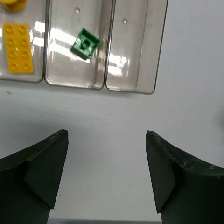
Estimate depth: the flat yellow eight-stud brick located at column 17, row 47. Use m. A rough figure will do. 0.24 meters.
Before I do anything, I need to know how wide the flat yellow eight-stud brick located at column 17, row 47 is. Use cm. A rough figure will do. 3 centimeters.
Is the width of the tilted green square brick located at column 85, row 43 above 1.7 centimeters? Yes.
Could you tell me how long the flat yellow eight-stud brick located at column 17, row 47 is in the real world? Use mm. 64 millimeters.
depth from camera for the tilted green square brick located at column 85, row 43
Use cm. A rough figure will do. 28 centimeters.
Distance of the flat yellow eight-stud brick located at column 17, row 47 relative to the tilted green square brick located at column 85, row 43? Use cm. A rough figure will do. 9 centimeters.
